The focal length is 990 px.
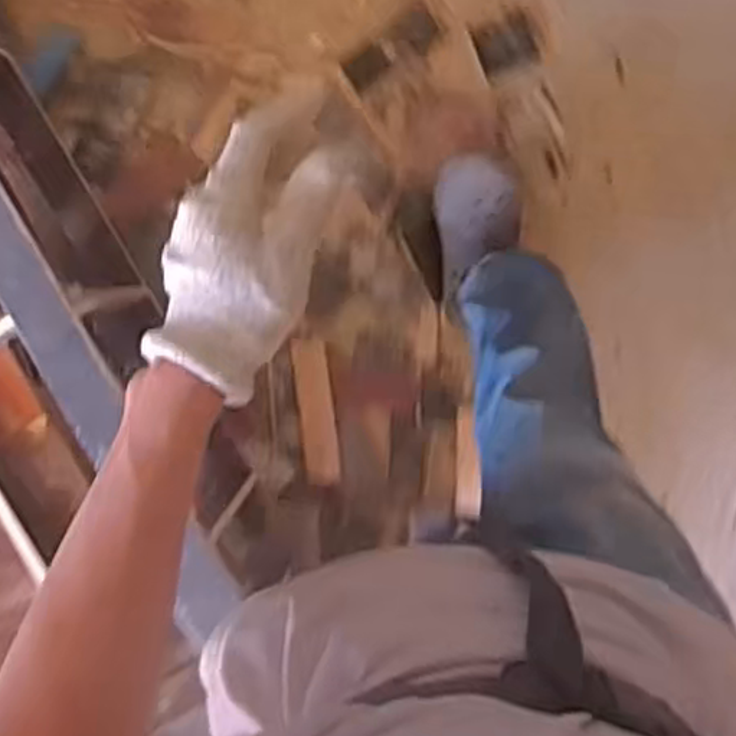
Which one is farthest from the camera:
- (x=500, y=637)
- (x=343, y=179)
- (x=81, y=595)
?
(x=343, y=179)

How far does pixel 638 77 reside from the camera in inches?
61.14

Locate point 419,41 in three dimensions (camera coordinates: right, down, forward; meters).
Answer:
(0.079, -0.503, 1.525)

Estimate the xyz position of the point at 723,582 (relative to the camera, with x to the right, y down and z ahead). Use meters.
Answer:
(0.577, 0.349, 1.648)

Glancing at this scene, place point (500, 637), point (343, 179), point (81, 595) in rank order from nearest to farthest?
point (81, 595)
point (500, 637)
point (343, 179)

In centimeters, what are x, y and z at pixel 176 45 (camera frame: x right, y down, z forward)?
(-29.6, -49.7, 150.6)

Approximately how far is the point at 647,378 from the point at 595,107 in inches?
17.01

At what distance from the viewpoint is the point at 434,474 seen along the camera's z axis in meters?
1.580

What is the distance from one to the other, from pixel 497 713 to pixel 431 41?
4.118 ft

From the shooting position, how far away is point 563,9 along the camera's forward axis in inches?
60.38

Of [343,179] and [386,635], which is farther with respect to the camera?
[343,179]

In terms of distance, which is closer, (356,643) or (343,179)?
(356,643)

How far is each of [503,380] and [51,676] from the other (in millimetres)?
646

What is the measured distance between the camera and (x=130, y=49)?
1.500 metres

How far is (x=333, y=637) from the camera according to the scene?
54.0 cm

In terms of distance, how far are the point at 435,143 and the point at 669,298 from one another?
0.446 m

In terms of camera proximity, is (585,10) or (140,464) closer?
(140,464)

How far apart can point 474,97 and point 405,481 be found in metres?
0.609

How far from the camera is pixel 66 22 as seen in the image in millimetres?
1484

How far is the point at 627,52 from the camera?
155.4 cm

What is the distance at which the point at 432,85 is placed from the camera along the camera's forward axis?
1.533 m

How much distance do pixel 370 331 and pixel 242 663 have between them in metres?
1.010

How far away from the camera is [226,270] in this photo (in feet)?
1.621
